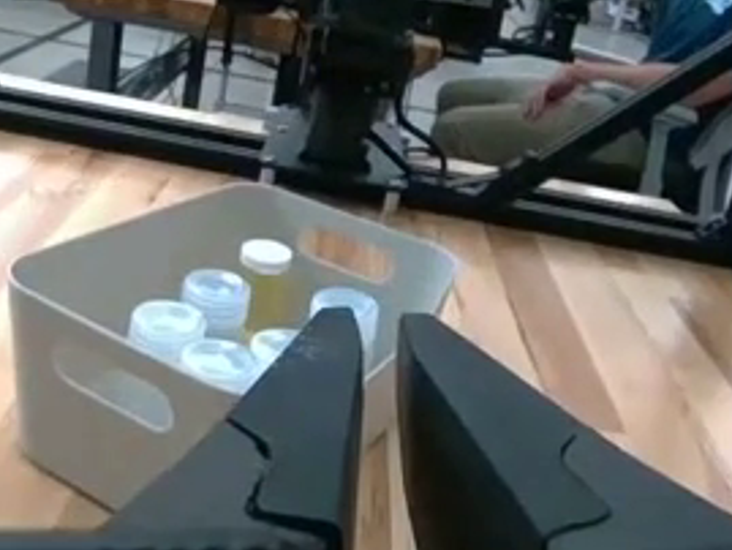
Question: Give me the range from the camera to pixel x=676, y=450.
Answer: Roughly 48.3 cm.

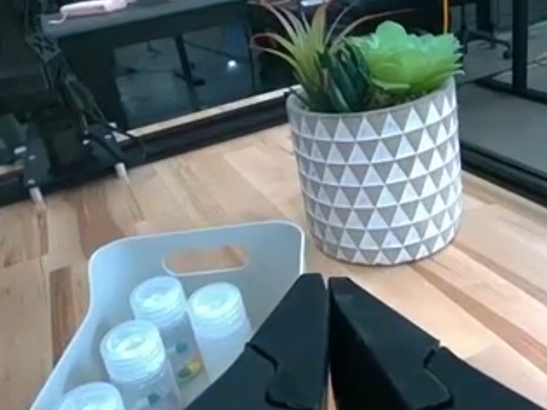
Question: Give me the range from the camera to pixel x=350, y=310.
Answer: Roughly 8.7 cm.

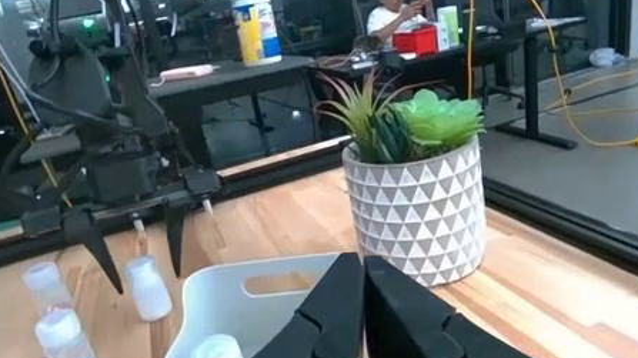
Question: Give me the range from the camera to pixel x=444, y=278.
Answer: Roughly 43.1 cm.

